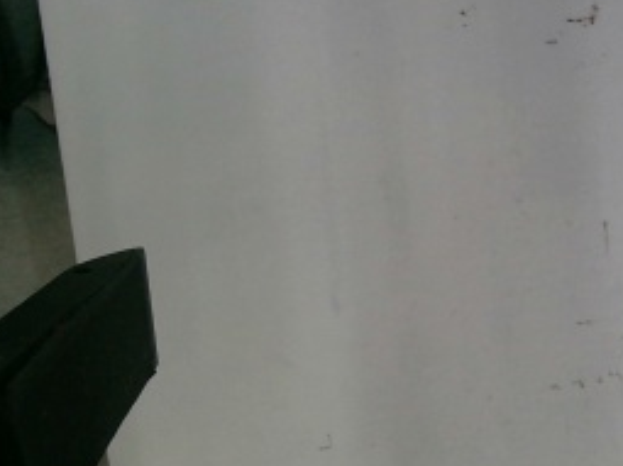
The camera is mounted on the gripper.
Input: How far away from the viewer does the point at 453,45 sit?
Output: 23.1 cm
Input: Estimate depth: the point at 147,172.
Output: 24.3 cm
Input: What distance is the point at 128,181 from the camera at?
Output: 24.4 cm
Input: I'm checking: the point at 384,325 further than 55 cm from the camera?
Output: No
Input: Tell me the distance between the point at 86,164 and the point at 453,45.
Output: 17.2 cm
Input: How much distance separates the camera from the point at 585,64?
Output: 22.7 cm
